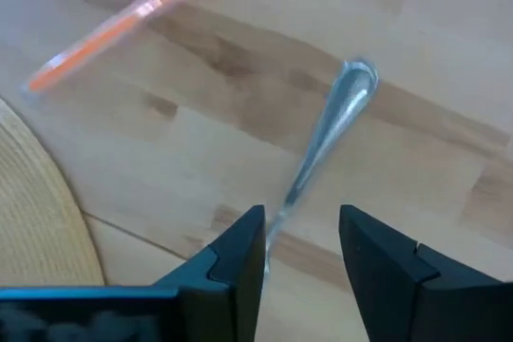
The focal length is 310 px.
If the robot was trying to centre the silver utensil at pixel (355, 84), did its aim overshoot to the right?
no
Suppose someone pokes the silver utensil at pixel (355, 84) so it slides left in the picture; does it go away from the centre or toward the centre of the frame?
toward the centre
